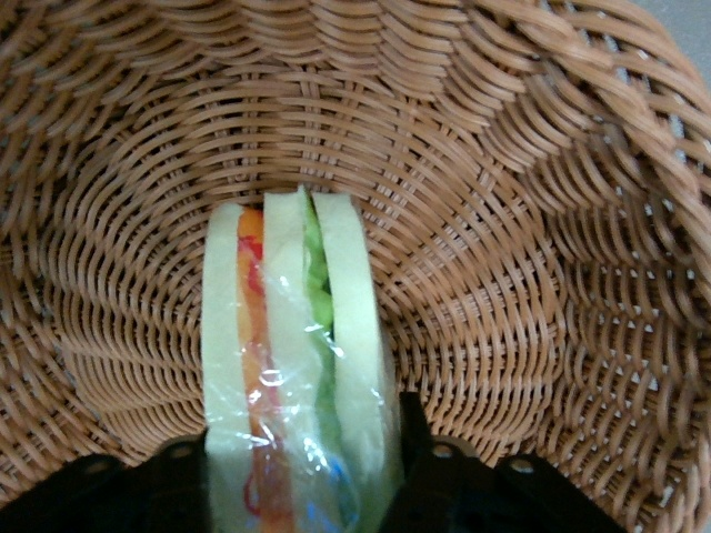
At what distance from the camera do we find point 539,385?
0.573ft

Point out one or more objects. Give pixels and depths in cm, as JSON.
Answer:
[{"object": "sandwich", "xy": [296, 376], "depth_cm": 11.1}]

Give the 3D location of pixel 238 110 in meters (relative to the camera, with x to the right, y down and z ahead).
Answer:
(-0.040, -0.053, 0.141)

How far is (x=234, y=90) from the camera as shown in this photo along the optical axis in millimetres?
138

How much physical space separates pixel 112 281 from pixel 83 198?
0.03 m

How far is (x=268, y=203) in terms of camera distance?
13.1cm

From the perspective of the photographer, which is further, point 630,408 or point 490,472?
point 630,408

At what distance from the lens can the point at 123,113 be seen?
0.481 feet

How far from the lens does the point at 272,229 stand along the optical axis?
12.6 cm

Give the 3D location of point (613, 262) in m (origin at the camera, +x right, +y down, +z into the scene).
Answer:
(0.078, -0.003, 0.131)

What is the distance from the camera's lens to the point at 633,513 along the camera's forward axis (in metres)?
0.15

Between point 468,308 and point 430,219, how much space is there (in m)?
0.04

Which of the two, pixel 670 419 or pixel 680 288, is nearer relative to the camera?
pixel 680 288

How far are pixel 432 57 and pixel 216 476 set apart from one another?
121 mm

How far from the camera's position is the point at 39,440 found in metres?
0.19

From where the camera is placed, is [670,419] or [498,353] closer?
[670,419]

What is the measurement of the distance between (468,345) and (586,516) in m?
0.08

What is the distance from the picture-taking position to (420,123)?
139 millimetres
